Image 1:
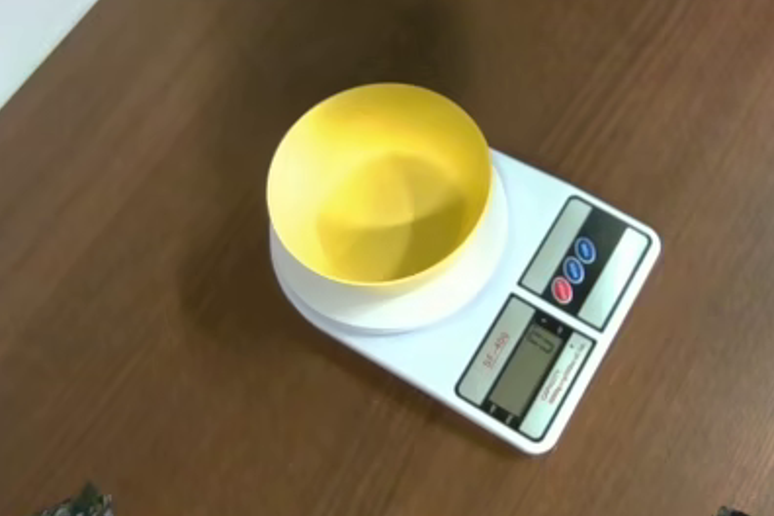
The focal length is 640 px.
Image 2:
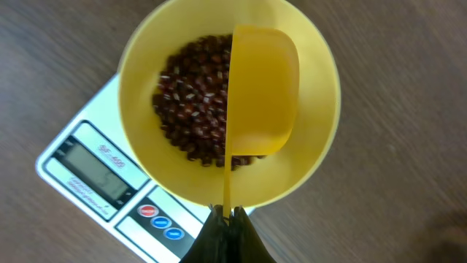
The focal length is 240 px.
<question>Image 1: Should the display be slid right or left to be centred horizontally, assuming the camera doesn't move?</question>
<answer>left</answer>
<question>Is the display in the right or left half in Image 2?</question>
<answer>left</answer>
